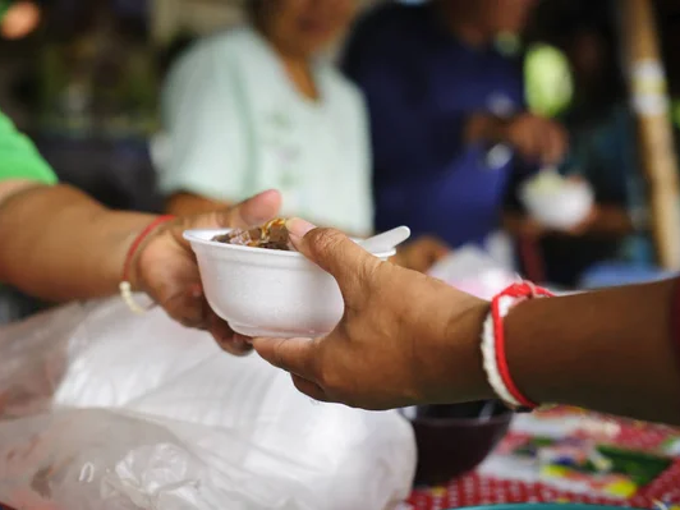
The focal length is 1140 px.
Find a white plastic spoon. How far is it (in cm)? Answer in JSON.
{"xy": [386, 240], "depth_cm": 72.0}
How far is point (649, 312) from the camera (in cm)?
58.1
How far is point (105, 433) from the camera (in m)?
0.80
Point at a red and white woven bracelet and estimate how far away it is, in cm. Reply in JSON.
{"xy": [500, 344], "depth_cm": 61.8}
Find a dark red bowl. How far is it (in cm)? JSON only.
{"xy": [455, 439], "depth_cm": 87.7}
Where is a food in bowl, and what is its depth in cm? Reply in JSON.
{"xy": [266, 286], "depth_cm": 72.4}
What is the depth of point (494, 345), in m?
0.62
